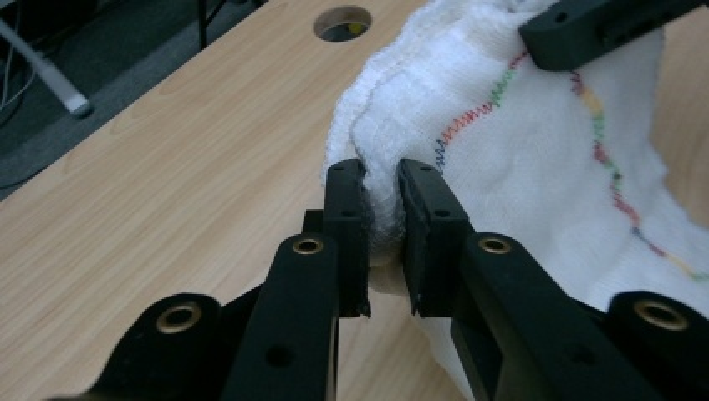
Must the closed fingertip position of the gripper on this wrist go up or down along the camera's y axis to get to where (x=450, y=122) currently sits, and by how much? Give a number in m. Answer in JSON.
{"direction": "up", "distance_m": 0.027}

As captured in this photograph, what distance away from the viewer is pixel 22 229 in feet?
0.775

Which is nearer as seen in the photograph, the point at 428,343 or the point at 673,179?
the point at 428,343

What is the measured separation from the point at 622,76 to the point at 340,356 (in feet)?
0.548

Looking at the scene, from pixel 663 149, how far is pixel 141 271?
0.307 meters

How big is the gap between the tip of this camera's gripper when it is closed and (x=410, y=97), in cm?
3.5

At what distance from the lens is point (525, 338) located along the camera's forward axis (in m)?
0.050

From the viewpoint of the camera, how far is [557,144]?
13.3 centimetres

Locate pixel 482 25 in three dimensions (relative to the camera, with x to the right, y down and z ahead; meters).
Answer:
(0.037, -0.051, 0.106)

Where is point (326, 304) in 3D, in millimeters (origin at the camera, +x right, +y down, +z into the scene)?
(-5, 17, 59)

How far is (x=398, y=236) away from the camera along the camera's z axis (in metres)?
0.096

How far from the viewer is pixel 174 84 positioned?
29.2cm

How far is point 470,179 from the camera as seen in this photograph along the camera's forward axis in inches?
4.48

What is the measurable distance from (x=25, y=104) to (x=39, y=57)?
0.191 m

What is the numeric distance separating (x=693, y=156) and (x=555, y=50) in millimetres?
156

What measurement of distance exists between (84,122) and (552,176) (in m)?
1.600

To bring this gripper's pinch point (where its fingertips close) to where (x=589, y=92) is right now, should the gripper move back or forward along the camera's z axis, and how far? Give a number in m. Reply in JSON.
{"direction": "forward", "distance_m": 0.022}

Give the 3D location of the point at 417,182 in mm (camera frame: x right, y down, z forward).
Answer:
(15, -4, 90)

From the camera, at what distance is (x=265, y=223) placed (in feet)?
0.704

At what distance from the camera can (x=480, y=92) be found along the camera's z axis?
0.384 ft

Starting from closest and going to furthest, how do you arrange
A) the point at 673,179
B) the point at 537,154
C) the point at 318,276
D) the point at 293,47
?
the point at 318,276, the point at 537,154, the point at 673,179, the point at 293,47

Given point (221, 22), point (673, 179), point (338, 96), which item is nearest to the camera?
point (673, 179)

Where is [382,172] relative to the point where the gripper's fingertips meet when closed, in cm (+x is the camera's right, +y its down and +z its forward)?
(-0.3, -0.9, -1.5)

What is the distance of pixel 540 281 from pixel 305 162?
0.615 feet

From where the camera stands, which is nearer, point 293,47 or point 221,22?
point 293,47

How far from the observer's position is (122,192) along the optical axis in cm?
24.1

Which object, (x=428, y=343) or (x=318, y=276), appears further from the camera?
(x=428, y=343)
